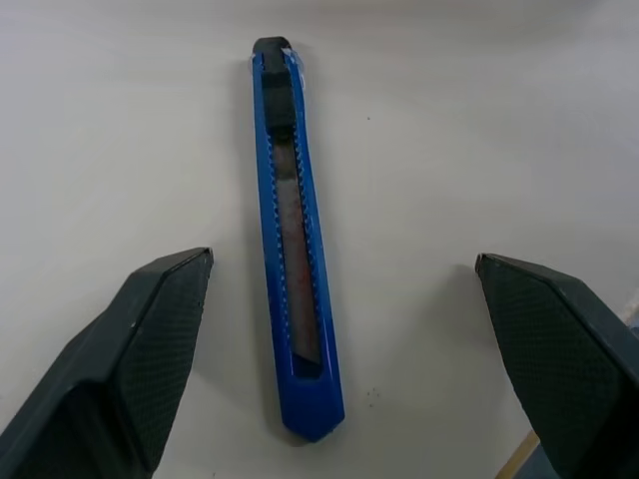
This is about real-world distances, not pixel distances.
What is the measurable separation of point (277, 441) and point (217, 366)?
0.071ft

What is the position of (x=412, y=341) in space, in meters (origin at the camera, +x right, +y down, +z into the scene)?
(0.023, 0.025, 0.096)

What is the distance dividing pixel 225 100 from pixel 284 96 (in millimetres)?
21

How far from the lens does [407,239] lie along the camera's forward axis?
10.6cm

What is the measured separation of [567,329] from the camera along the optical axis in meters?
0.066

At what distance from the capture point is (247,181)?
113 mm

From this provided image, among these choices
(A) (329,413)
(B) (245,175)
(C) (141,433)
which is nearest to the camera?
(C) (141,433)

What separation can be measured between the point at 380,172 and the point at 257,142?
0.120ft

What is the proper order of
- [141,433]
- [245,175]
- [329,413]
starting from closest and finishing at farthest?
[141,433]
[329,413]
[245,175]

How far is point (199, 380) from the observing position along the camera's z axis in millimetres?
91

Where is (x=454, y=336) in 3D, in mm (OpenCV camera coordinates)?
(33, 24, 97)

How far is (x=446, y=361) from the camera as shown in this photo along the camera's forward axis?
0.094 metres

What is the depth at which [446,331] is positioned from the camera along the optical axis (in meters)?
0.097

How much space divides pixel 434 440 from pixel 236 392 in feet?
0.151

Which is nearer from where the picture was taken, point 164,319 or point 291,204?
point 164,319

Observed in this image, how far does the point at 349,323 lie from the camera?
97mm

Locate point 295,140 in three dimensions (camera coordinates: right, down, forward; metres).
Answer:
(-0.007, -0.029, 0.112)

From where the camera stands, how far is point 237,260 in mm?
103

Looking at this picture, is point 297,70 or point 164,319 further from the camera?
point 297,70

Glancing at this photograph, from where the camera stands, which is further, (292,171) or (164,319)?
(292,171)

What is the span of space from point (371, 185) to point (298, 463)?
72 mm

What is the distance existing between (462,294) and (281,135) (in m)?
0.066

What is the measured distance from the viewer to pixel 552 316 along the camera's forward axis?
70 mm
